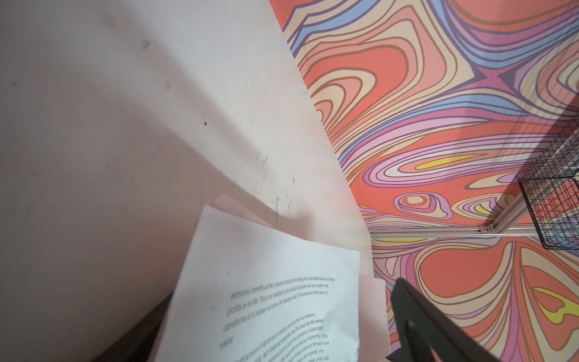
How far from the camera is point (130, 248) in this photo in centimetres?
8.1

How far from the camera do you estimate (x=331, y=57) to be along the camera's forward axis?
32.0 centimetres

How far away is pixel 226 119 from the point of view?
142 millimetres

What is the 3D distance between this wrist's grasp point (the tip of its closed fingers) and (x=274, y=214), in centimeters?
9.3

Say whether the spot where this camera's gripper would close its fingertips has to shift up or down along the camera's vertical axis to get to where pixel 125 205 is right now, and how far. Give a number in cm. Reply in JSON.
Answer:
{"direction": "up", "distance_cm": 4.1}

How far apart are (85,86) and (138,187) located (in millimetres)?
39

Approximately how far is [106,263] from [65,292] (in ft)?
0.038

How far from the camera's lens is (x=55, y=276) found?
6.2cm

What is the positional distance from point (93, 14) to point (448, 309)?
1.036m

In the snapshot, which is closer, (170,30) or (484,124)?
(170,30)

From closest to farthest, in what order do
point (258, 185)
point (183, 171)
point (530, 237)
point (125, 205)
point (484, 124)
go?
1. point (125, 205)
2. point (183, 171)
3. point (258, 185)
4. point (484, 124)
5. point (530, 237)

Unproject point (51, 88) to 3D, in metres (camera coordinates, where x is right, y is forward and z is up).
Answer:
(-0.079, 0.066, 0.027)

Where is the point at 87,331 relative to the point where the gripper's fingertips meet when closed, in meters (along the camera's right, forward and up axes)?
(-0.067, -0.027, 0.003)

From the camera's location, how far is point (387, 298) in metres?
0.814

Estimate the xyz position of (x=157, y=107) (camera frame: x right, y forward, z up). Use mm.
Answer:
(-65, 98, 32)

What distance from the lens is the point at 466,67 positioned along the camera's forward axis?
321mm

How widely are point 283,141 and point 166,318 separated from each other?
0.171 meters

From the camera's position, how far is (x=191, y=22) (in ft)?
0.407

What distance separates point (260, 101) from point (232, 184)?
3.35 inches

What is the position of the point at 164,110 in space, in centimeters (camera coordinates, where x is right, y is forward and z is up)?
(-6.3, 10.1, 3.1)

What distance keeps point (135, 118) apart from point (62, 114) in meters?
0.023

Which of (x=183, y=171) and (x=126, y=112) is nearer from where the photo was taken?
(x=126, y=112)

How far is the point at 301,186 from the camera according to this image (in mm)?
247

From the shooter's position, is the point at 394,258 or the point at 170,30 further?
the point at 394,258

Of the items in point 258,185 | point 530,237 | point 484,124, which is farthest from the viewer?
point 530,237

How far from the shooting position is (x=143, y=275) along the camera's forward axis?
0.084 m

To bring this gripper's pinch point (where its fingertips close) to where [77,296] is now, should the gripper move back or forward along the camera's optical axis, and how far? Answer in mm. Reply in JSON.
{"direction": "back", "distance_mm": 28}
